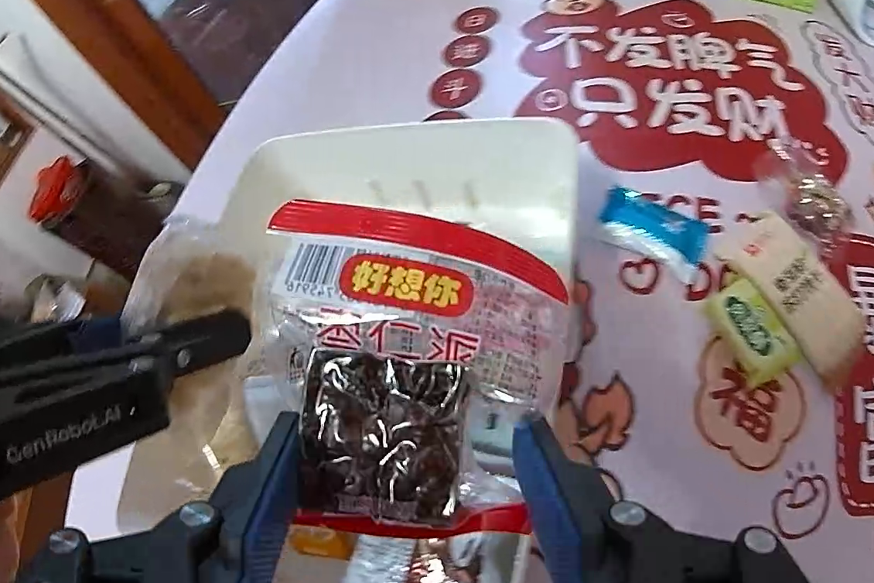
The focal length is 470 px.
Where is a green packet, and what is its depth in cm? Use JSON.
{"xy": [741, 315], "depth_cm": 24.1}
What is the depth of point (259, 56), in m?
0.940
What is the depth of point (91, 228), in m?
1.124
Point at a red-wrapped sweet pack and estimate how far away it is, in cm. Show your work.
Position in the image: (397, 322)
Edge pixels: (265, 357), (555, 394)
Span in the image = √((555 − 265)² + (394 − 357)²) = 292 px
Real span ≈ 7.3 cm
Distance = focal length × real span ÷ span in the image = 470 × 7.3 ÷ 292 = 11.8 cm
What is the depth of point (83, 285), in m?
1.220
